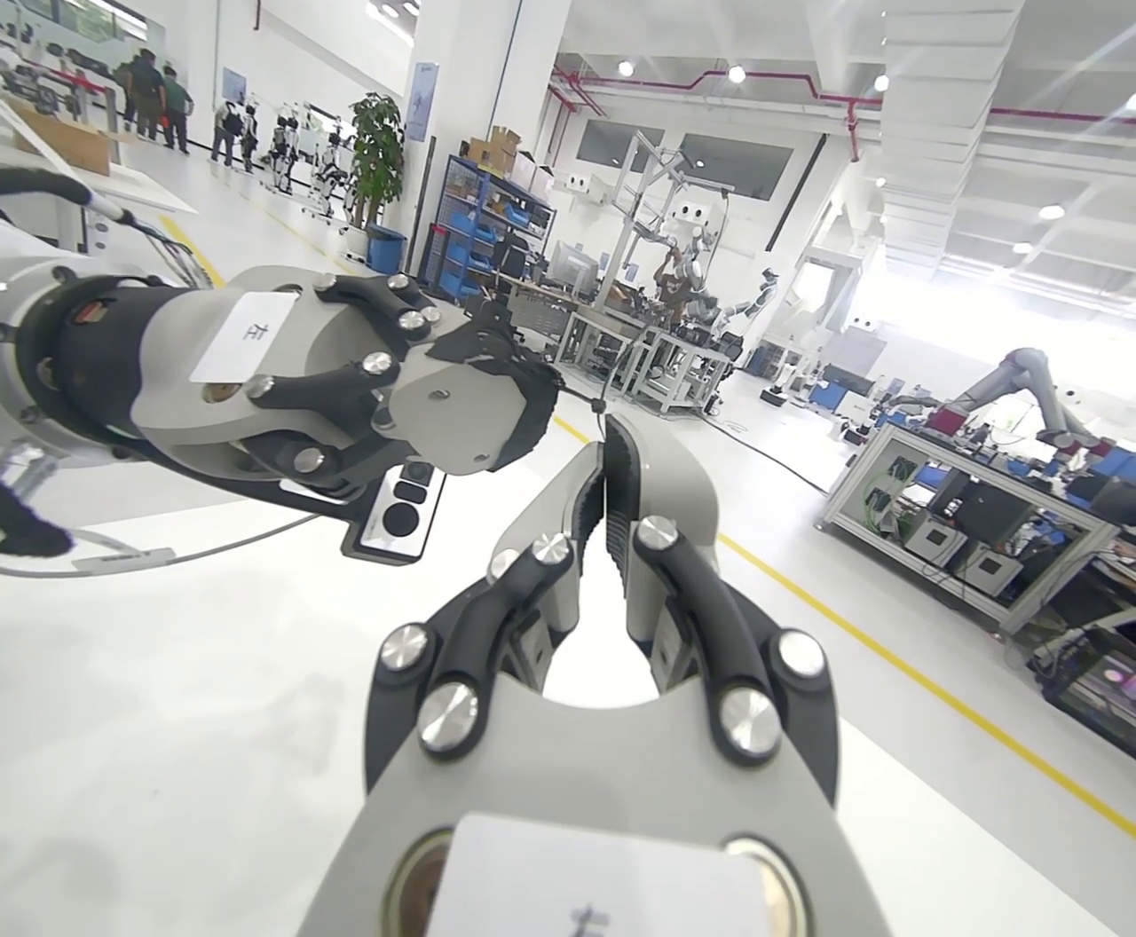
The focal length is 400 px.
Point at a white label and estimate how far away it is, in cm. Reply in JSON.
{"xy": [234, 356], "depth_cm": 12.4}
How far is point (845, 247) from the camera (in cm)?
599.6
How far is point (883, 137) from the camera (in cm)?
453.4
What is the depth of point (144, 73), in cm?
459.8
